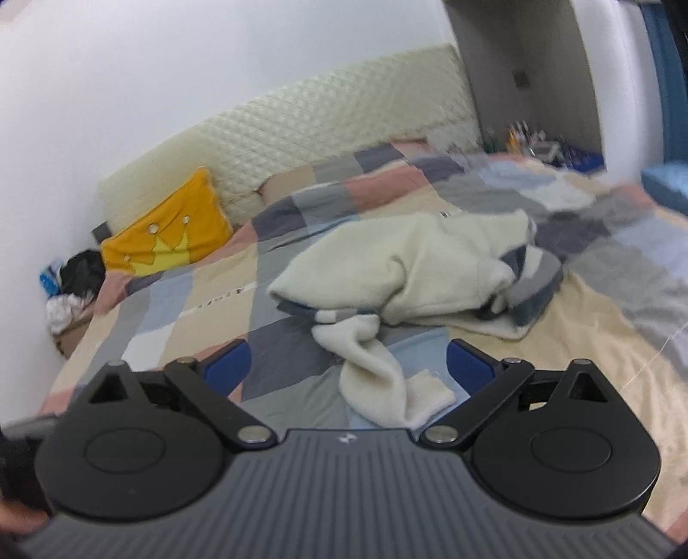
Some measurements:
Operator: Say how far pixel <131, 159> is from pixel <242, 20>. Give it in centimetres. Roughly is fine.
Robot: ~82 cm.
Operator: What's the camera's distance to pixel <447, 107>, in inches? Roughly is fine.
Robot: ~47 in.
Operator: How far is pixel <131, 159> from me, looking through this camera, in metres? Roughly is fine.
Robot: ~1.19 m.
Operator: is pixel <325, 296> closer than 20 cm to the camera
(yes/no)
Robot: No.
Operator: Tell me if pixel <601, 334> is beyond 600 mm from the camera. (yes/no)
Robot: No.
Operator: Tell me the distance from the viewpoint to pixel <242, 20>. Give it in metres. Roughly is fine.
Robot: ~1.04 m.
